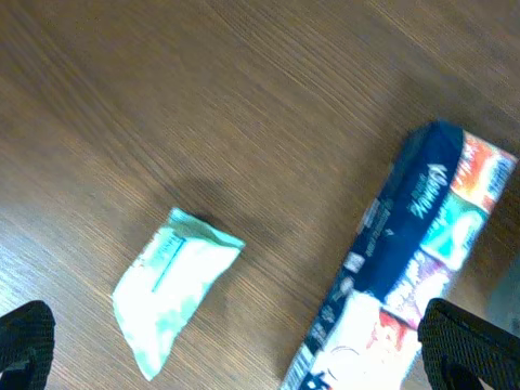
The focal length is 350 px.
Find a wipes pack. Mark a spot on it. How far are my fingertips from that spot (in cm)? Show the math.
Where the fingertips would meet: at (246, 320), depth ≈ 9.5 cm
Wipes pack: at (190, 252), depth ≈ 27.8 cm
Ahead = object depth - fingertip depth = 27.8 - 9.5 = 18.3 cm
Right of the fingertips ≈ -4.6 cm
Down from the fingertips ≈ 1.1 cm
Total distance = √(ahead² + right² + down²) = √(18.3² + (-4.6)² + 1.1²) = 18.9 cm
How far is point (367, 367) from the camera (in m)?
0.259
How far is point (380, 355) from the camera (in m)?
0.259
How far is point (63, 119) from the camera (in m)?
0.329
